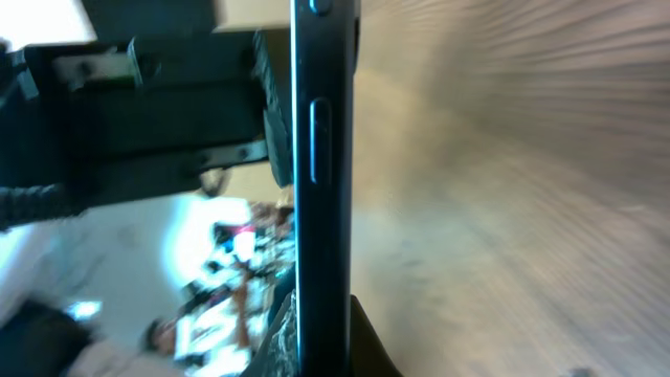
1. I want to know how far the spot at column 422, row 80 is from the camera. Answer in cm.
About 39.9 centimetres.
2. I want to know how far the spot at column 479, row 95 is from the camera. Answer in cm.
About 29.0 centimetres.
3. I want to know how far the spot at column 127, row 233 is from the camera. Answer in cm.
About 366.0 centimetres.
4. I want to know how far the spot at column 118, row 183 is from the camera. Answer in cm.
About 16.0 centimetres.
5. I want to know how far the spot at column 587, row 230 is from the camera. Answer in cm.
About 18.8 centimetres.
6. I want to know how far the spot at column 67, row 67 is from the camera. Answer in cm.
About 14.1 centimetres.
